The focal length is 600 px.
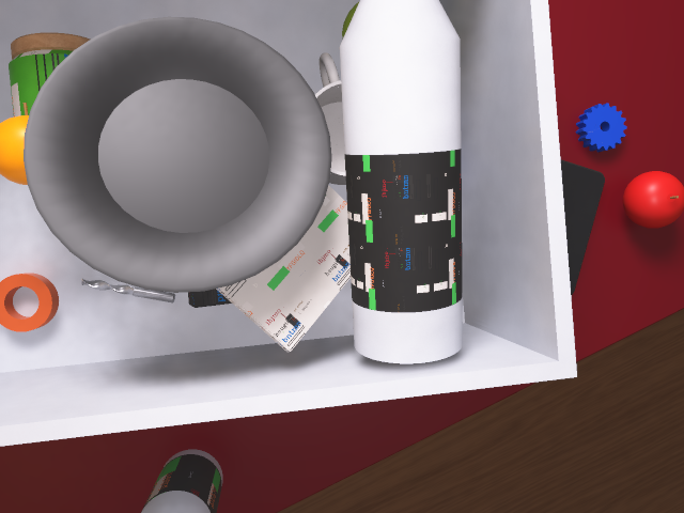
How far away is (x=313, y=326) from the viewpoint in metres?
0.64

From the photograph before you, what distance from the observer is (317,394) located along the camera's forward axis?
42.2 centimetres

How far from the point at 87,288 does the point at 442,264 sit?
1.228ft

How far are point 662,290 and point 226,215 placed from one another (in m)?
0.51

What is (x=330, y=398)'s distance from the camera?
1.389 ft

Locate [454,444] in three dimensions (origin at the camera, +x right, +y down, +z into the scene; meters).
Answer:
(0.292, 0.486, 1.564)

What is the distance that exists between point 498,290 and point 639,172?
265mm

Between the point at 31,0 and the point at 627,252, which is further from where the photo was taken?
the point at 627,252

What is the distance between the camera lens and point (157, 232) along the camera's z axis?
435mm

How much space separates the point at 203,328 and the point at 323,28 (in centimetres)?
33.8

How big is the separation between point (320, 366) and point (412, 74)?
0.794ft

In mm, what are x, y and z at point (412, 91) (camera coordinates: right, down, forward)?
(47, -112, 408)

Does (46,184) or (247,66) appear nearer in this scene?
(46,184)

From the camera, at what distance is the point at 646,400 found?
162.2 centimetres

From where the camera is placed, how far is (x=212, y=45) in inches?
18.63

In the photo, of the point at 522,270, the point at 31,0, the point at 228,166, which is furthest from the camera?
the point at 31,0

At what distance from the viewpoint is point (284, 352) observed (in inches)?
22.74

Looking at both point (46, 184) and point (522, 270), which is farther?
point (522, 270)

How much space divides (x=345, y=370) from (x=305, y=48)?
1.141 feet

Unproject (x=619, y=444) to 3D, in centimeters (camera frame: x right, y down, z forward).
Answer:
(74.3, 50.2, 161.6)

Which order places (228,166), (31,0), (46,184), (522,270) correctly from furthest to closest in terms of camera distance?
(31,0) → (522,270) → (228,166) → (46,184)

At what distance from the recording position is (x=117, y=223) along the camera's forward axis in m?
0.43

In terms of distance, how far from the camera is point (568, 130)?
670 mm
